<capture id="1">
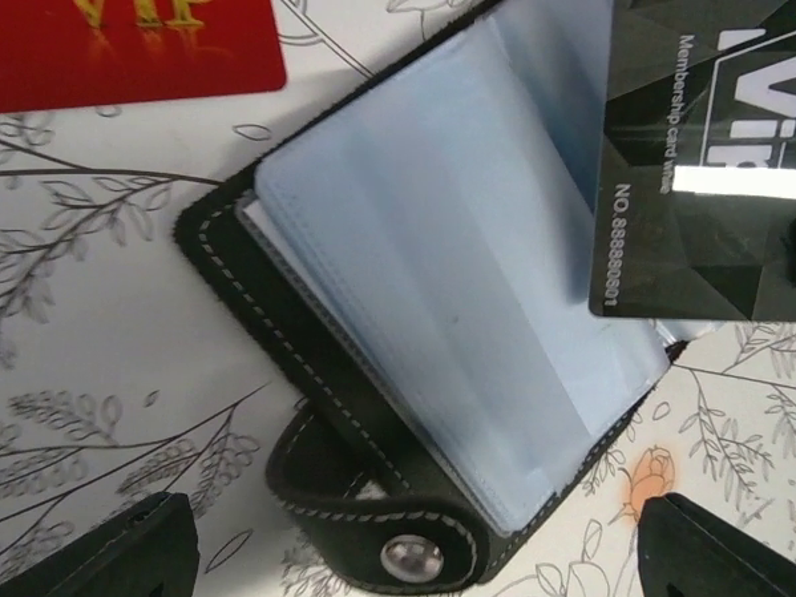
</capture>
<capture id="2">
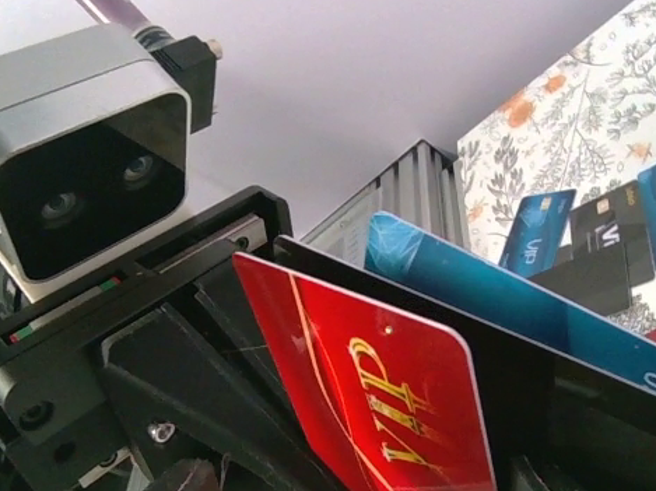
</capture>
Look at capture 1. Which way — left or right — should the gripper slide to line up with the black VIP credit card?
right
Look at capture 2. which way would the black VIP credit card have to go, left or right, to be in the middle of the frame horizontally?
left
